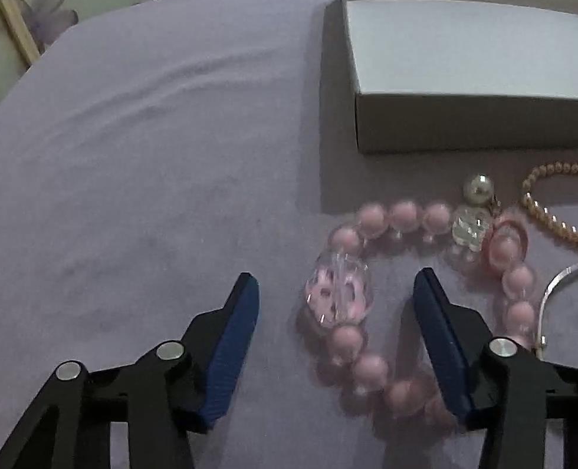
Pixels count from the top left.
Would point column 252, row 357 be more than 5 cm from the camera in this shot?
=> yes
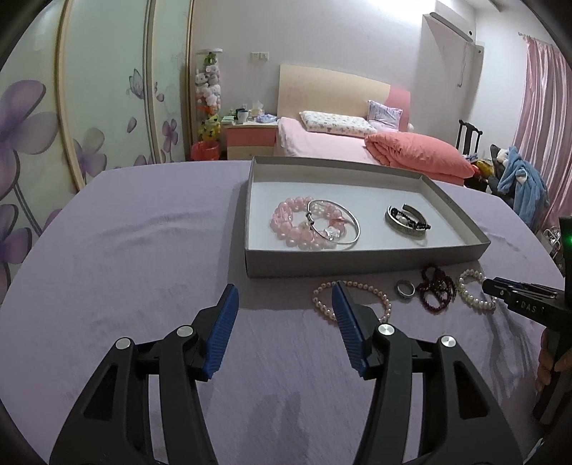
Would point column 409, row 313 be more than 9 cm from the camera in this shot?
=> yes
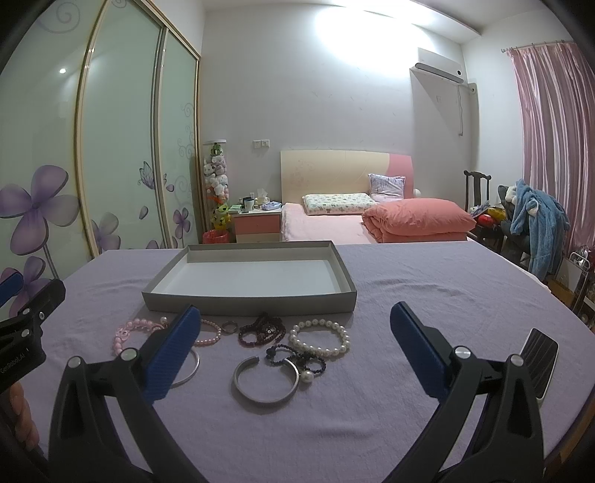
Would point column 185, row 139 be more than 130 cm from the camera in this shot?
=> yes
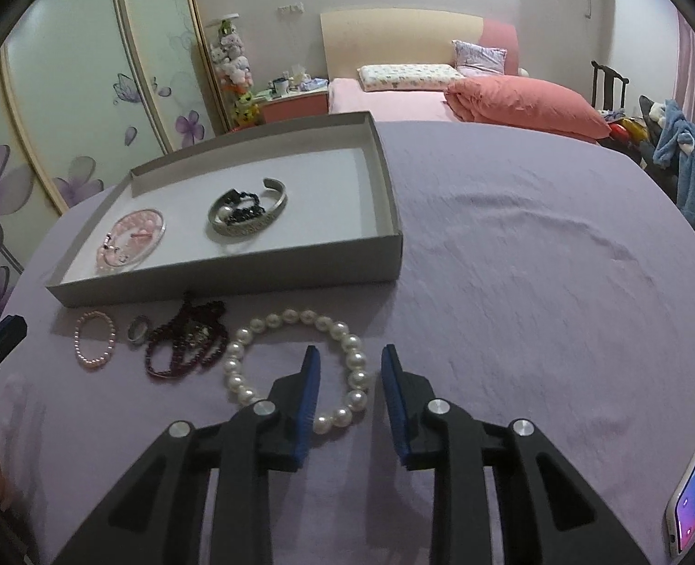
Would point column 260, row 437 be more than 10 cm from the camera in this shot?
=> no
